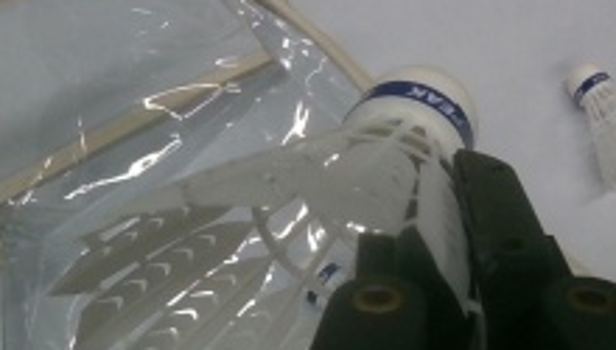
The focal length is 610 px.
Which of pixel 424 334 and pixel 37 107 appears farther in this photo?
pixel 37 107

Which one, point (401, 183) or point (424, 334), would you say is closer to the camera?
point (424, 334)

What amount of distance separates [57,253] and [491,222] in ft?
1.006

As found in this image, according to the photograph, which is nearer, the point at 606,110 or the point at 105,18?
the point at 606,110

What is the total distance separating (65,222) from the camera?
0.351 meters

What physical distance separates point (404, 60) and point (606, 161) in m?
0.141

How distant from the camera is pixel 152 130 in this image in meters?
0.365

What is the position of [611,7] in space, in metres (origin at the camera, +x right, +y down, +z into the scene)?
(0.216, -0.120, 0.405)

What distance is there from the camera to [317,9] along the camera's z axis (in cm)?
39.4

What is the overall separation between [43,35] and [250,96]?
0.417ft

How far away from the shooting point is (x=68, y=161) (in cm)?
35.9

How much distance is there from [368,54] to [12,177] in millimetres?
217

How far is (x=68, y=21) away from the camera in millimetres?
383

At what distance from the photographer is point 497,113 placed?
14.93 inches

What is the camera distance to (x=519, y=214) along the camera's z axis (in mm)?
89

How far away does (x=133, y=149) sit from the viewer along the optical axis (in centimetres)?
36.2

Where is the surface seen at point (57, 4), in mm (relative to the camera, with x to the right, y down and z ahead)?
(-150, -104, 386)

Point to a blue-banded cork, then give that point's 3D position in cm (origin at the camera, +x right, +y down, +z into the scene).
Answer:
(427,102), at (3.0, -1.8, 14.8)
